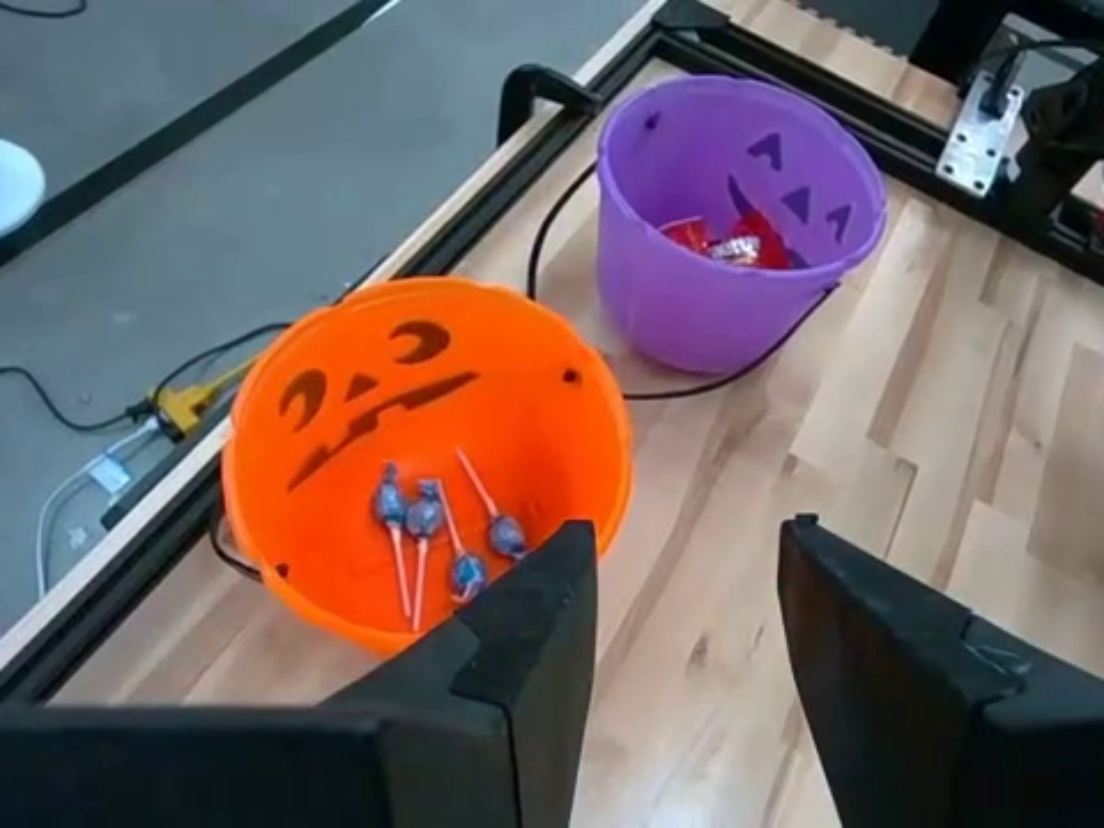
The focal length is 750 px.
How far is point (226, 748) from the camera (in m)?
0.035
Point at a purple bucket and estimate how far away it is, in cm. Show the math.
Location: (721, 148)
Endpoints: (606, 311), (818, 110)
Apparent size = √((818 - 606)² + (311 - 110)²) = 292 px
Actual size ≈ 19.5 cm
Distance = focal length · actual size / apparent size = 750 · 19.5 / 292 = 50.1 cm
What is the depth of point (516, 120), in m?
0.638
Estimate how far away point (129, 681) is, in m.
0.374
